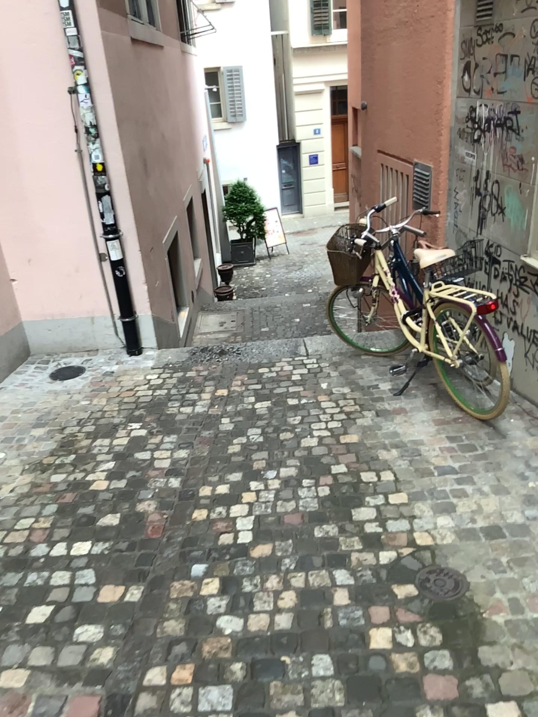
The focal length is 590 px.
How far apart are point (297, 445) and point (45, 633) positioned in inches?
62.6

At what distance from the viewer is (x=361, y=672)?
186 cm

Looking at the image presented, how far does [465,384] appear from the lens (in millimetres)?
3760

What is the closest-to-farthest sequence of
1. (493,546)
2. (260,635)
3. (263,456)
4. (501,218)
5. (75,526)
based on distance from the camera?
(260,635) → (493,546) → (75,526) → (263,456) → (501,218)

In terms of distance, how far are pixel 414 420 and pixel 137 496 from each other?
1.62 m

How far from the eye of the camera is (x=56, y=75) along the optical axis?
4160 mm

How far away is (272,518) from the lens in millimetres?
2678

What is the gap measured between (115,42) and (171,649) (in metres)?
4.23

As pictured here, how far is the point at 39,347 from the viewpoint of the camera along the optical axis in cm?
497

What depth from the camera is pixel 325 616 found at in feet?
6.86

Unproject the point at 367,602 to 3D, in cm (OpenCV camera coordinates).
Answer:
(36, 90, 213)

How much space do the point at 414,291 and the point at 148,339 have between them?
88.0 inches

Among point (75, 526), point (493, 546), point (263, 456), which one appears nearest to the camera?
point (493, 546)

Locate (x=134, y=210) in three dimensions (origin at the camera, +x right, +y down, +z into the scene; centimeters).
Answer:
(-104, -110, 465)

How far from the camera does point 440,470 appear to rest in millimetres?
2912

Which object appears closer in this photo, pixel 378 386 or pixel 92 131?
pixel 378 386

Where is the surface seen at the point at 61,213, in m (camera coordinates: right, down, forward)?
(-1.58, -1.06, 4.55)

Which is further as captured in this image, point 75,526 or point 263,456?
point 263,456

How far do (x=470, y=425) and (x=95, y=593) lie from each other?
6.99 ft

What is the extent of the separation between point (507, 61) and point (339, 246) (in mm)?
1547

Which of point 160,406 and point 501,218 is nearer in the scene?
point 501,218

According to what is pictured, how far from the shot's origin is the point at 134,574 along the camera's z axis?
2396mm

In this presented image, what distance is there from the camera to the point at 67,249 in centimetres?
467
